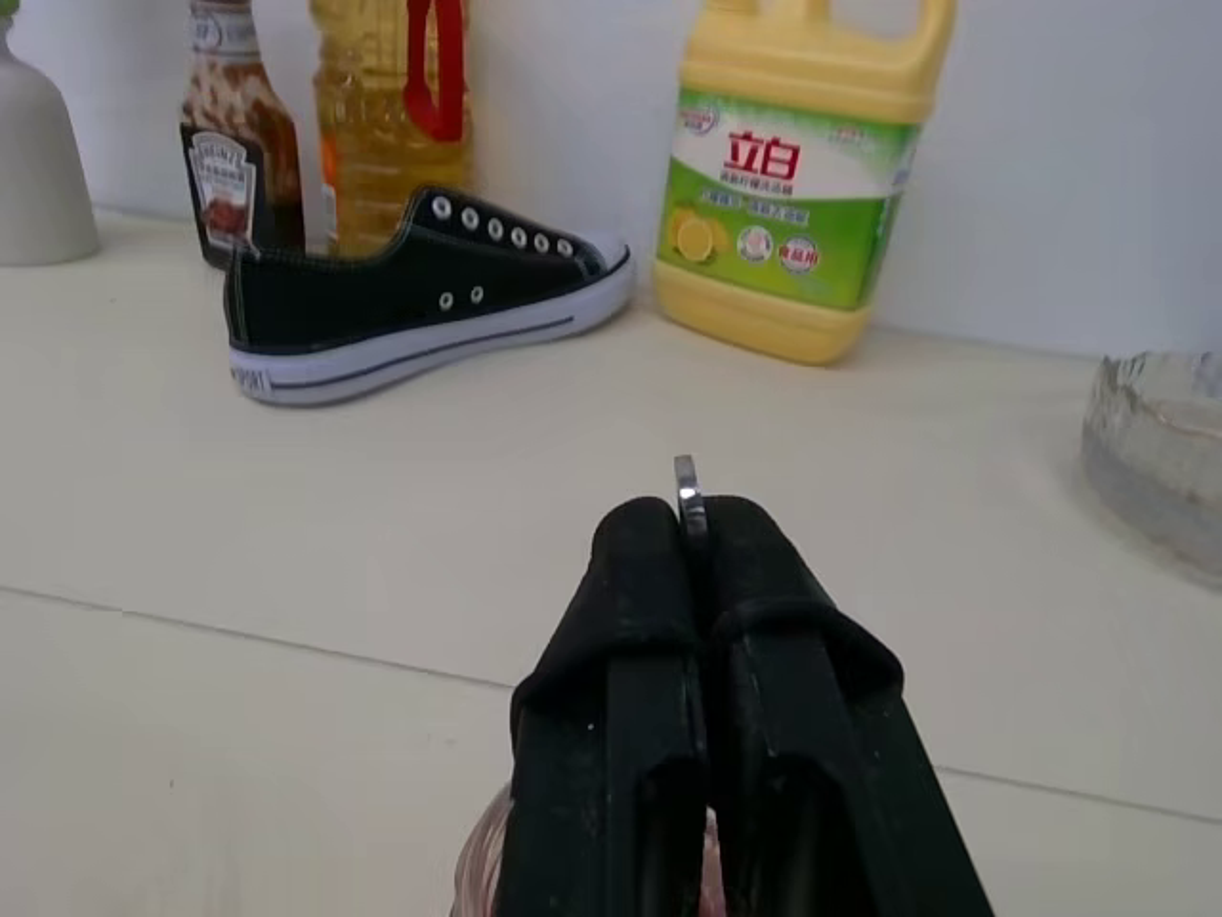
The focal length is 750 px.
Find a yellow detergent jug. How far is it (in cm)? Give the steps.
Position in the image: (802, 172)
Endpoints: (675, 131), (904, 189)
Apparent size = sqrt((904 - 675)^2 + (189 - 131)^2) = 236 px
True size ≈ 13.5 cm
Distance from the camera = focal length * true size / apparent size = 750 * 13.5 / 236 = 42.9 cm
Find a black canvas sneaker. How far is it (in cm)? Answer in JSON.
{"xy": [422, 287], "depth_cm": 38.7}
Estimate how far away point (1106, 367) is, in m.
0.354
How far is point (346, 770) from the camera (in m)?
0.202
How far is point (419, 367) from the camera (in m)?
0.401
